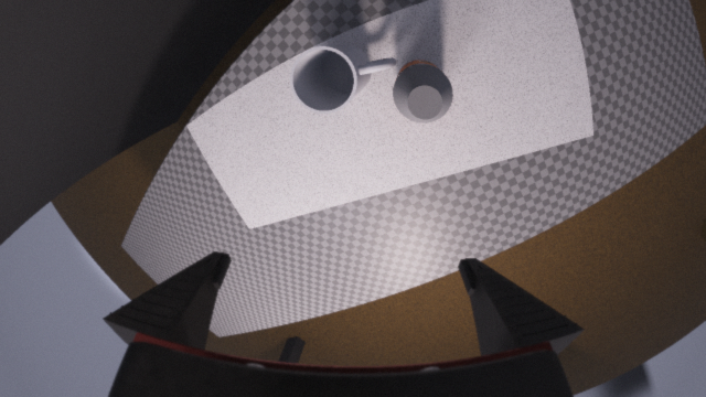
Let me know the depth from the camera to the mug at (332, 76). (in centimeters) 34.5
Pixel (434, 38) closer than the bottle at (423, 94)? no
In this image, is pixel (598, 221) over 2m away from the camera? no
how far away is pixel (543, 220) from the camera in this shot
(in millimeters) 394
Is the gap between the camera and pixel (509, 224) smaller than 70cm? yes
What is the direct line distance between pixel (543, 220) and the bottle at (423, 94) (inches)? 13.5
